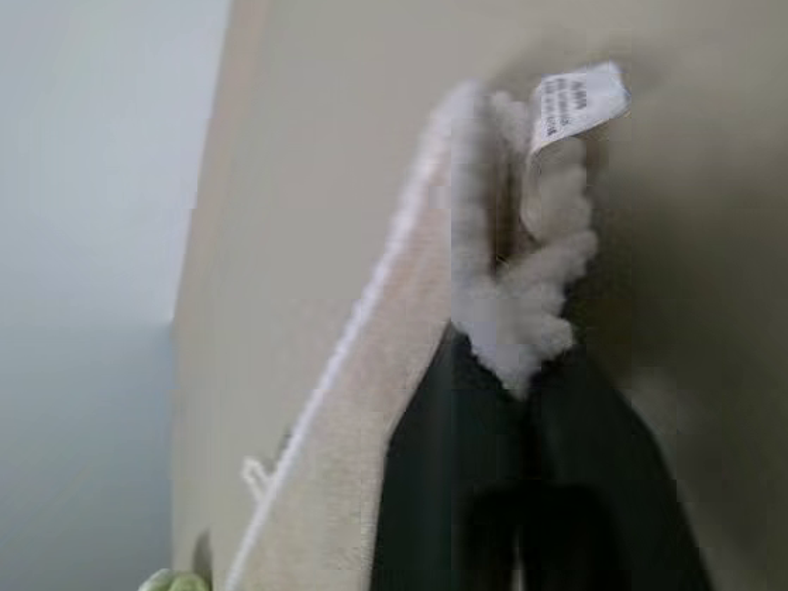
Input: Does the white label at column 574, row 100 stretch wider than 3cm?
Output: nope
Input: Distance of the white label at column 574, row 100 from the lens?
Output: ~10.0cm
